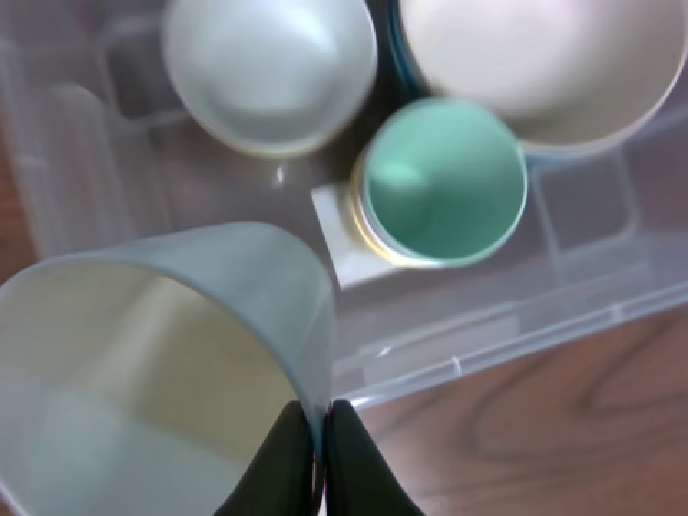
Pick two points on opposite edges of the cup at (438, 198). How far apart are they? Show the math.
Physical span ≈ 7.6 cm
Edges: (438, 99), (438, 267)
Apparent span = 267 − 99 = 168 px
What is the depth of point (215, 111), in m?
0.287
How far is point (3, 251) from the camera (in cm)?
31.1
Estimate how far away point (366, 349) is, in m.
0.333
